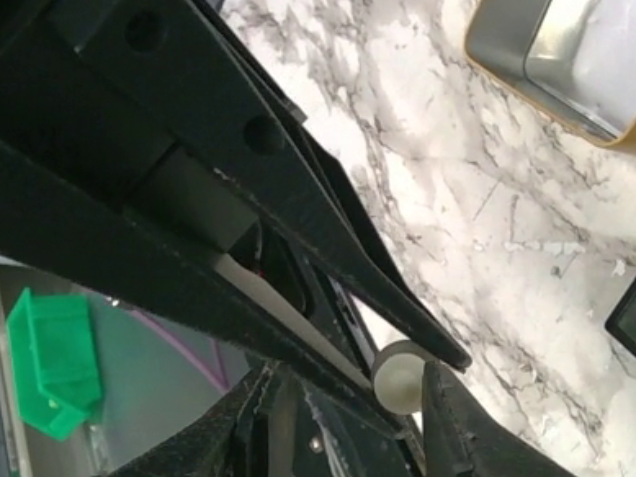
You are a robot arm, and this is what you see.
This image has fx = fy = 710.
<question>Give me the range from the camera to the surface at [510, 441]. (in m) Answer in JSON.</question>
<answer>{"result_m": 0.094}</answer>
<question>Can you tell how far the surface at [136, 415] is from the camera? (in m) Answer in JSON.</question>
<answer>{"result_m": 0.849}</answer>
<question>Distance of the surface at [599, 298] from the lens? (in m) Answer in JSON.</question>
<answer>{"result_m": 0.343}</answer>
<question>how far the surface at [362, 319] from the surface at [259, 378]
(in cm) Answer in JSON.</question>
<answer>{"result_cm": 36.8}</answer>
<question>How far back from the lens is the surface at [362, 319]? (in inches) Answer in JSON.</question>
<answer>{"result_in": 19.4}</answer>
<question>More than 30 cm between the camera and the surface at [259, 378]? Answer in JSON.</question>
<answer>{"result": false}</answer>
